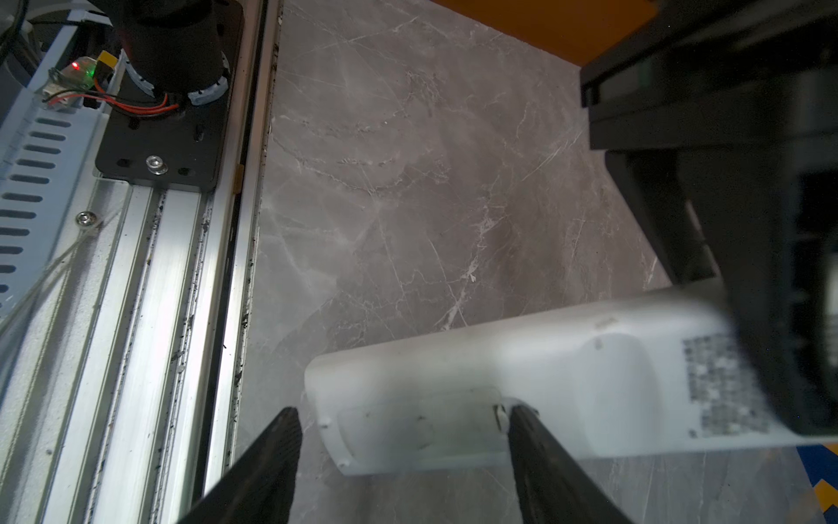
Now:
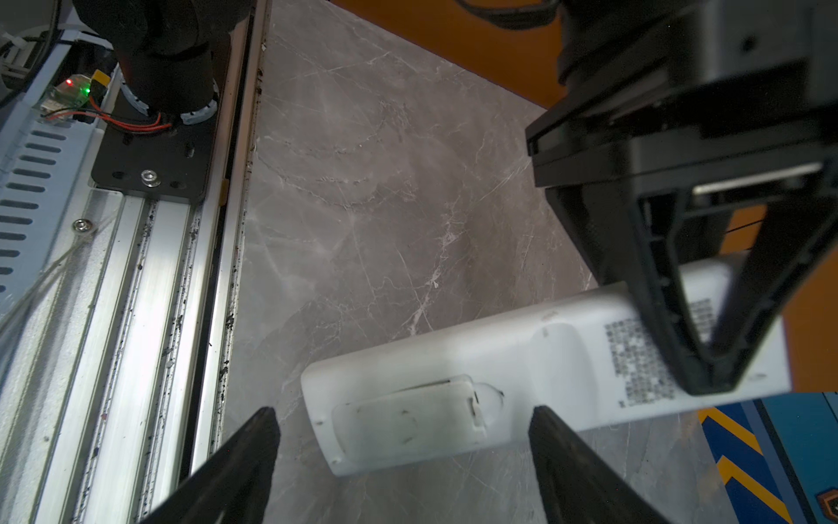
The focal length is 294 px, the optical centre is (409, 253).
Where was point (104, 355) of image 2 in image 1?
[111, 359]
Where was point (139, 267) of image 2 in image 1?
[148, 263]
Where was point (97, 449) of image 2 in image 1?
[104, 463]
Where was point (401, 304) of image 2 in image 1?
[433, 300]
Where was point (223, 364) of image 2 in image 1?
[239, 368]
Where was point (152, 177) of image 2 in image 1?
[158, 164]
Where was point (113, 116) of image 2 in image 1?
[117, 98]
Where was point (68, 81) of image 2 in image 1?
[74, 64]
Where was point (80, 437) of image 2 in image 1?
[84, 449]
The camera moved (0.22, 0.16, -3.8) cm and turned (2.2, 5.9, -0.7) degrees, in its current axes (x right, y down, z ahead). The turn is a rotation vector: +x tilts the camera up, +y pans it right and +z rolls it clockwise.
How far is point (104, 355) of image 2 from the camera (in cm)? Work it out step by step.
Same point in image 1: (111, 359)
Lens distortion: small
Corrected for the turn = (111, 359) rotated by (-2.2, -5.9, 0.7) degrees = (35, 382)
Disparity in x = 35 - 104 = -69 px
Pixels from centre = 35 - 409 = -374 px
Depth = (focal length × move right - pixels from centre × move ahead) / disparity = (294 × 0.22 - (-374) × (-3.8)) / (-69) = (64.68 - 1421.2) / (-69) = -1356.52 / (-69) = 19.7 cm
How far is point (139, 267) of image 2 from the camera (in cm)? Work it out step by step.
Same point in image 1: (148, 263)
Lens distortion: small
Corrected for the turn = (148, 263) rotated by (-2.2, -5.9, 0.7) degrees = (87, 272)
Disparity in x = 87 - 139 = -52 px
Pixels from centre = 87 - 409 = -322 px
Depth = (focal length × move right - pixels from centre × move ahead) / disparity = (294 × 0.22 - (-322) × (-3.8)) / (-52) = (64.68 - 1223.6) / (-52) = -1158.92 / (-52) = 22.3 cm
